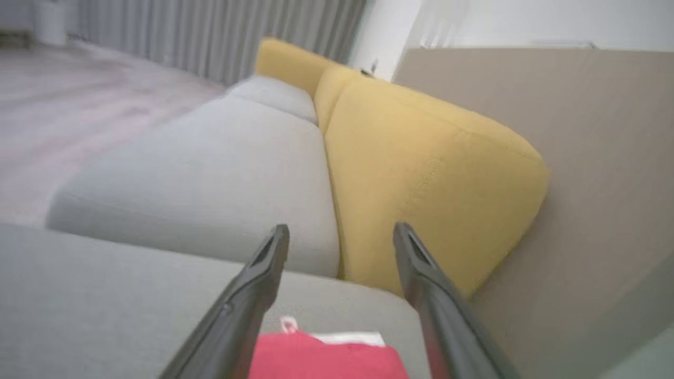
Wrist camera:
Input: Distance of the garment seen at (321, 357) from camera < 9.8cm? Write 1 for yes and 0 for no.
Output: 0
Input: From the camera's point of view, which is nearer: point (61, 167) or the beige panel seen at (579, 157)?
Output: the beige panel seen at (579, 157)
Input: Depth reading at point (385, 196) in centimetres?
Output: approx. 53.5cm
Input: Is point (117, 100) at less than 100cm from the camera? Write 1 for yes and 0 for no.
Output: 0
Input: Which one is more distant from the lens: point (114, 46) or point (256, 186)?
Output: point (114, 46)
